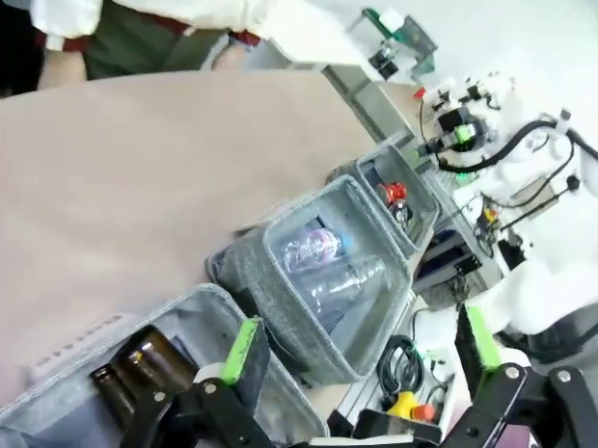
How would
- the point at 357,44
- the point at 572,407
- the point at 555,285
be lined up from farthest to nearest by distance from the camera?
the point at 357,44 → the point at 555,285 → the point at 572,407

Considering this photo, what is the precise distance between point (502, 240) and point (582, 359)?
1.581 metres

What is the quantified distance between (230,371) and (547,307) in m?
0.780

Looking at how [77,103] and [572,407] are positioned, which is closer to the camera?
[572,407]

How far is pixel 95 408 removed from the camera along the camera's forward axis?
25.6 centimetres

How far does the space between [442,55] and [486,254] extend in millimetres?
2183

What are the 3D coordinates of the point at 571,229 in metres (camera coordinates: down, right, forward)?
(0.048, 2.553, 2.576)

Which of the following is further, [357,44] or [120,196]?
[357,44]

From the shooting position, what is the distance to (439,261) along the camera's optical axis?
219.3cm

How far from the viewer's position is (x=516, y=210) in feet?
7.169

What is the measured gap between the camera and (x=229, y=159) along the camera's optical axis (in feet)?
1.805

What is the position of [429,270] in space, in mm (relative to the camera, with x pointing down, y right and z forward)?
(301, 852, 2162)

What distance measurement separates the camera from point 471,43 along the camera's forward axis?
275.1 centimetres

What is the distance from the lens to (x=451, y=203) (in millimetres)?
1783

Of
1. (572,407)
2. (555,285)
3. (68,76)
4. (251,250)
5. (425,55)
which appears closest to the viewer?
(572,407)

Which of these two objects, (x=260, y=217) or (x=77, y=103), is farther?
(x=260, y=217)

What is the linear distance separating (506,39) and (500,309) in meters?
3.019

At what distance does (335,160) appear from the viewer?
77.7cm

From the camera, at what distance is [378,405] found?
0.687 m

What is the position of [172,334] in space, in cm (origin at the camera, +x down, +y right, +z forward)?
(11.9, -13.7, 34.8)

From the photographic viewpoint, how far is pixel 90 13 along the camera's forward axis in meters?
0.371

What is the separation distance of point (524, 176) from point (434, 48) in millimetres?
1399

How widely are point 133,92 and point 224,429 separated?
534mm
